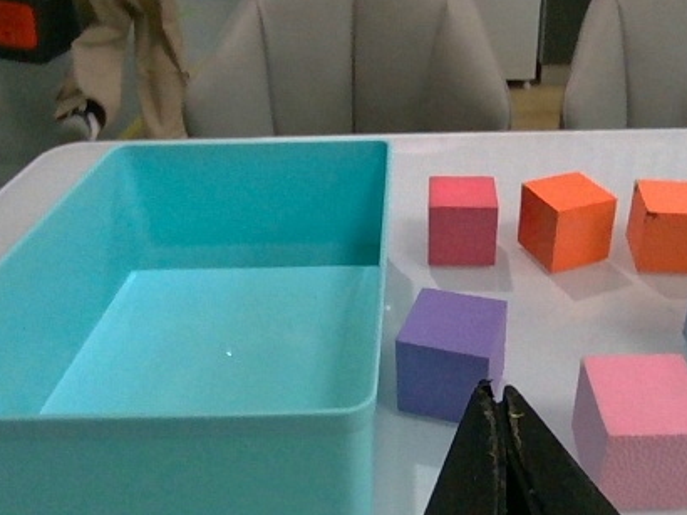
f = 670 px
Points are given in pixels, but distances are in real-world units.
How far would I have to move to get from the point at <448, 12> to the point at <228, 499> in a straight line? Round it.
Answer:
33 inches.
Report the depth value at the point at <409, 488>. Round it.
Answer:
15 inches.
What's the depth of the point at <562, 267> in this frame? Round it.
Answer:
22 inches.
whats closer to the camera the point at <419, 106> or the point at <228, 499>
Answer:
The point at <228, 499>.
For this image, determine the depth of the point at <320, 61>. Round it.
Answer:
41 inches.
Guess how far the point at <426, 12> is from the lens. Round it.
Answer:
39 inches.
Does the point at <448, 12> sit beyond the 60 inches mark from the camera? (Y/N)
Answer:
N.
